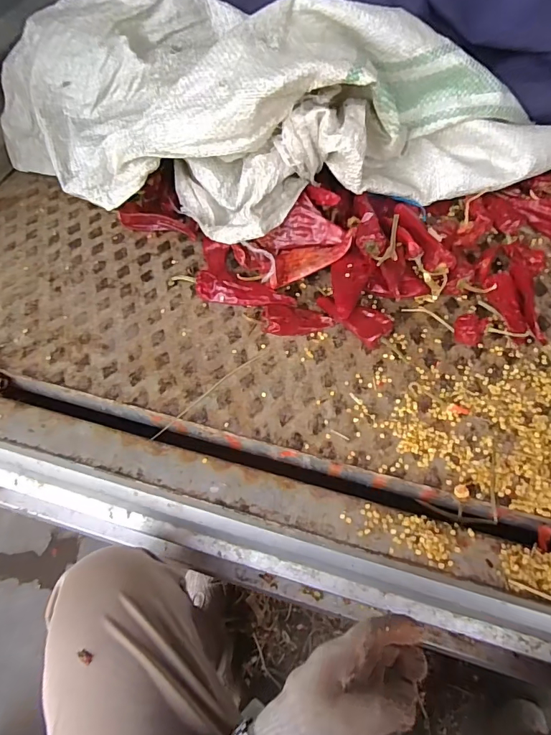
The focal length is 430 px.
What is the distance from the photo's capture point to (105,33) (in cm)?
39.8

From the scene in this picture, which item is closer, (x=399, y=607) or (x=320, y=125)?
(x=320, y=125)

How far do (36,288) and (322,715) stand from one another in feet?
1.446

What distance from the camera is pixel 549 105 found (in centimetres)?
45.4

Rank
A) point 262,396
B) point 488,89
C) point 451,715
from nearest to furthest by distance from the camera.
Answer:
point 262,396
point 488,89
point 451,715

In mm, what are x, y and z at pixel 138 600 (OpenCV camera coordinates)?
(-125, 212, 389)

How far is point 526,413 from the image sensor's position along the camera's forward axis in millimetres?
340

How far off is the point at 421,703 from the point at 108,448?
2.334ft

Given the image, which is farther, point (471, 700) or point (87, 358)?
point (471, 700)

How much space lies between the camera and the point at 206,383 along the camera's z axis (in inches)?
14.12

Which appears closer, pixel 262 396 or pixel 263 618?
pixel 262 396

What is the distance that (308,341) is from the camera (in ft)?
1.242

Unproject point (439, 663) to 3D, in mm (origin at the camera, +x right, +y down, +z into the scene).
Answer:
(277, 501, 722)

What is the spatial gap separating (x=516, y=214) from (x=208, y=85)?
1.084 ft

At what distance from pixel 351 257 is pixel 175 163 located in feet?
0.678

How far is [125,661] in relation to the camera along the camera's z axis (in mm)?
363

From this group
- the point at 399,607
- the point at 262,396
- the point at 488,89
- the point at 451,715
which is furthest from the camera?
the point at 451,715

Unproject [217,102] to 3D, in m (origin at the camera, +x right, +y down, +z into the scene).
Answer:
(-0.046, -0.207, 0.332)

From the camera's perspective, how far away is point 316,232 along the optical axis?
407 mm

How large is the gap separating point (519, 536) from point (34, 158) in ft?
1.999

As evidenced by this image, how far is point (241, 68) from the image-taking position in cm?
32.8

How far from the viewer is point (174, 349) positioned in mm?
378

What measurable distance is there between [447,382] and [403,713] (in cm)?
24.7
